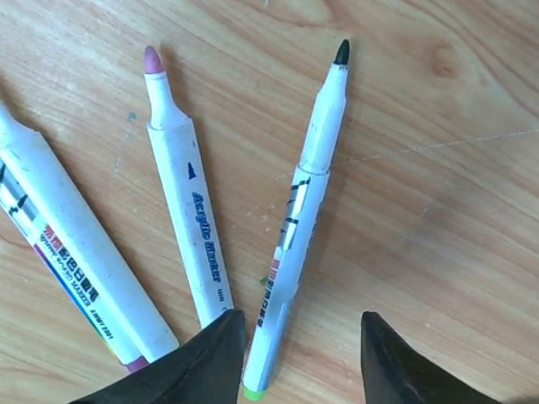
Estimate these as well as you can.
The side of the gripper that the green cap is on is the left.
To line up with the white marker at <26, 154>, the gripper must shift left.
The gripper's remaining advance to be level with the white marker at <26, 154> is 27 mm.
